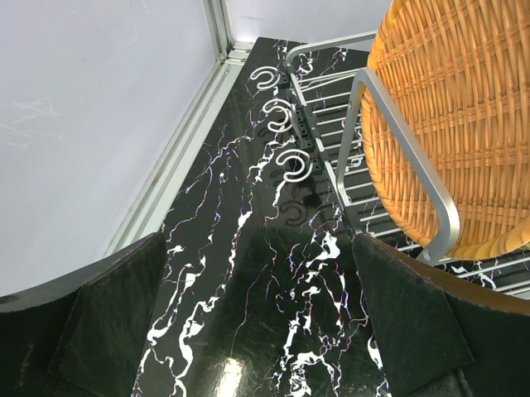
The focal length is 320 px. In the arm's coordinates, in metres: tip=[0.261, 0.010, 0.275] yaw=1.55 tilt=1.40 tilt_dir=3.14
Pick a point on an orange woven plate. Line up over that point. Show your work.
Orange woven plate: pixel (450, 59)
Spot straight below the gripper: (281, 332)
Offset right in the image ≈ 0.111 m
Offset up in the image ≈ 0.111 m
Image right, in the arm's axes = (cos(yaw), sin(yaw)) = (cos(1.55), sin(1.55)) = (0.021, 1.000)
Image up, in the arm's axes = (-sin(yaw), cos(yaw)) = (-1.000, 0.021)
Move = offset right · image right + offset up · image up = 0.111 · (0.021, 1.000) + 0.111 · (-1.000, 0.021) = (-0.109, 0.113) m
Target = tip + move = (0.261, 0.010) + (-0.109, 0.113) = (0.152, 0.123) m
Length of the move = √((-0.109)² + 0.113²) = 0.157 m
Already lined up (within 0.02 m)? 0.157 ≥ 0.02, so no
